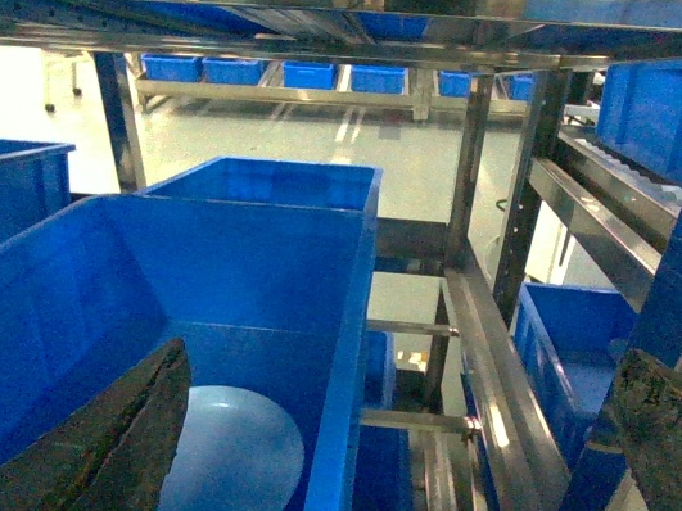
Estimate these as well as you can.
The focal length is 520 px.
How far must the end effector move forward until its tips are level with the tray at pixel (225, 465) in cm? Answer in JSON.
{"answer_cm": 20.4}

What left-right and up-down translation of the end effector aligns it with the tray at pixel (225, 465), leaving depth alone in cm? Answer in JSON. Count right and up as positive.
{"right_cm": -12.4, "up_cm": -31.4}

